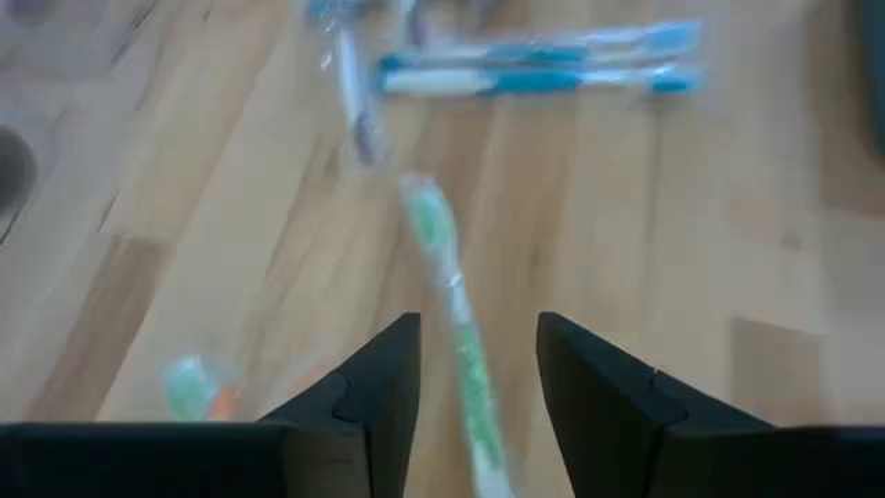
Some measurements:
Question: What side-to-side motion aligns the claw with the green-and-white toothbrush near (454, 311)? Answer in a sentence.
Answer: Measured sideways from the fingers, the position of the green-and-white toothbrush near (454, 311) is 0.006 m to the left.

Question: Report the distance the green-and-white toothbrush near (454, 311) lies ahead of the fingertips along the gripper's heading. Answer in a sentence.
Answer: Counting only the direction the gripper points, the green-and-white toothbrush near (454, 311) is ahead of the jaw tips by 0.089 m.

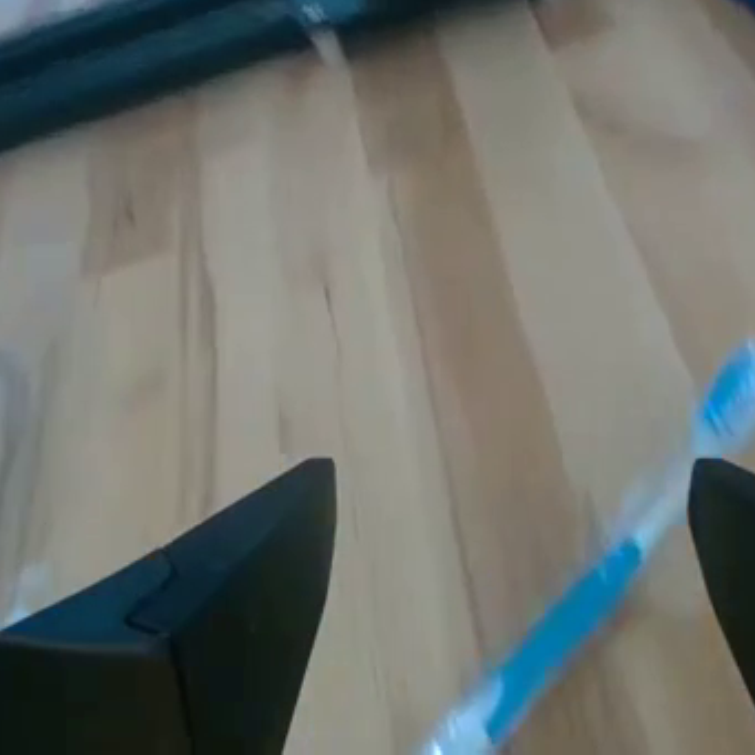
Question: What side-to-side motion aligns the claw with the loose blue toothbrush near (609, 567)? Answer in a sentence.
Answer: Measured sideways from the fingers, the position of the loose blue toothbrush near (609, 567) is 0.029 m to the right.

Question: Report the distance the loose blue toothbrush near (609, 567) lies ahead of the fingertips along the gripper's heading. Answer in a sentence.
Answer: Counting only the direction the gripper points, the loose blue toothbrush near (609, 567) is ahead of the jaw tips by 0.063 m.

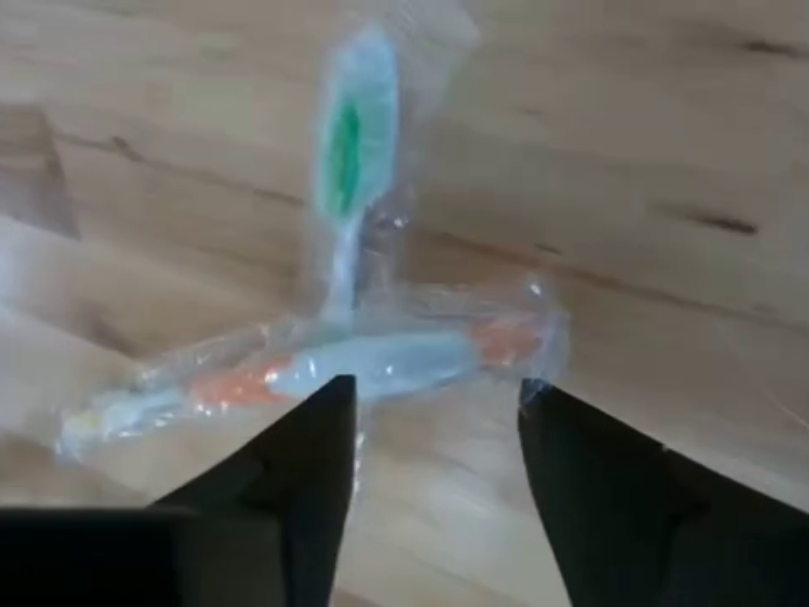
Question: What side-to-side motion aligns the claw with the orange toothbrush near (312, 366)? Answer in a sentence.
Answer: Measured sideways from the fingers, the position of the orange toothbrush near (312, 366) is 0.030 m to the left.

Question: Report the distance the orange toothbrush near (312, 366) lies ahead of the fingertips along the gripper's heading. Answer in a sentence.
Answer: Counting only the direction the gripper points, the orange toothbrush near (312, 366) is ahead of the jaw tips by 0.030 m.

